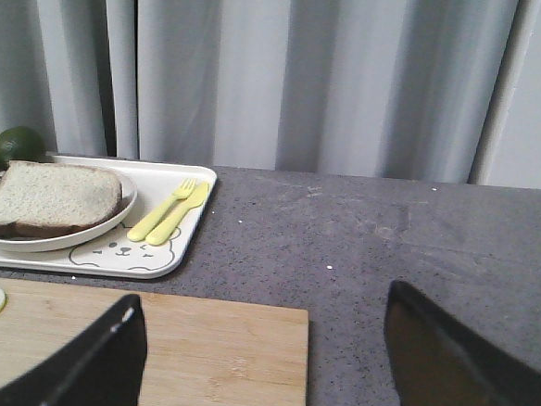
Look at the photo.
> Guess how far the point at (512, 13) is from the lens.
about 62.1 cm
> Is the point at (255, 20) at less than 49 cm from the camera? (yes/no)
no
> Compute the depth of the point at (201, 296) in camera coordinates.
about 45.8 cm
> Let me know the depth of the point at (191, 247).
about 53.1 cm
